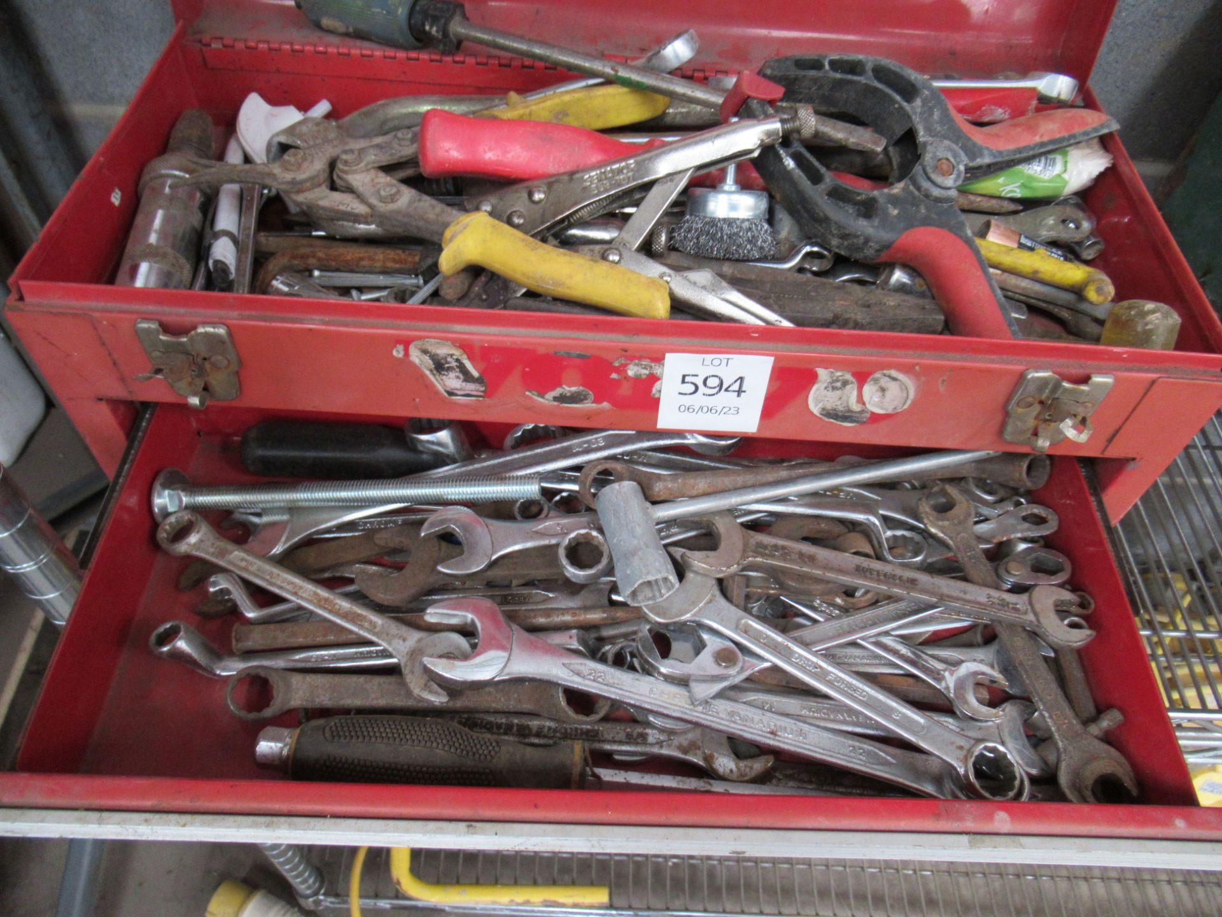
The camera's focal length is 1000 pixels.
[INFO] Euclidean distance the plastic packaging located at (1046, 174) to the chrome vanadium wrench located at (670, 702): 31.7 cm.
[INFO] Euclidean distance pixel (571, 623) to pixel (79, 355): 23.1 cm.
[INFO] Euclidean distance pixel (111, 535) to pixel (951, 682): 36.0 cm.
[INFO] the plastic packaging located at (1046, 174) depth: 49.0 cm.
[INFO] camera range to the chrome vanadium wrench located at (670, 702): 40.6 cm.
